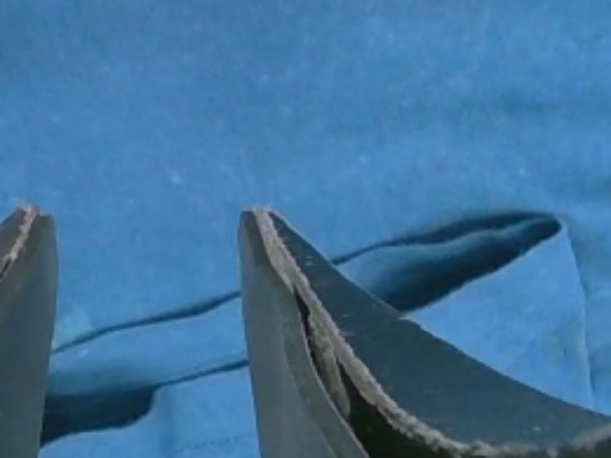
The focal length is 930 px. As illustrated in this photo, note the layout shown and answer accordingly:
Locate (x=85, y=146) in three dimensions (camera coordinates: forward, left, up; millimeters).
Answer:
(207, 50, 19)

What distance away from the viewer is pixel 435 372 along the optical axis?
8.7 centimetres

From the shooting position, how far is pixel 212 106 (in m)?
0.209

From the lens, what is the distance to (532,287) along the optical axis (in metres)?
0.229

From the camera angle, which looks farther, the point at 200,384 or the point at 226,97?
the point at 200,384

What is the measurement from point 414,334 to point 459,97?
0.131 m

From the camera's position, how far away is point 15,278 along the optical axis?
0.353 ft

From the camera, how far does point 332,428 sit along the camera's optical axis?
0.265 feet

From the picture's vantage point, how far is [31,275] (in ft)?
0.388

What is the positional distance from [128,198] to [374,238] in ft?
0.204

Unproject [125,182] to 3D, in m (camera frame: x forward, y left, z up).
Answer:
(0.214, 0.042, 0.011)

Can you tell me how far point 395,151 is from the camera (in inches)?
8.84

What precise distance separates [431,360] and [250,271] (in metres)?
0.058

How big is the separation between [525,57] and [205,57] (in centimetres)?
7.3

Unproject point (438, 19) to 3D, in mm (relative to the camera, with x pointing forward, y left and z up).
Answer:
(211, -29, 47)

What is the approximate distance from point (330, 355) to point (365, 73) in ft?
0.433

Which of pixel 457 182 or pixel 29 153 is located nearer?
pixel 29 153

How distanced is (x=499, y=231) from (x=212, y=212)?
0.224 ft

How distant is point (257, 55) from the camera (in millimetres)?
205

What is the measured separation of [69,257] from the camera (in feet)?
0.726

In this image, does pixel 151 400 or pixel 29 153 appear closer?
pixel 29 153
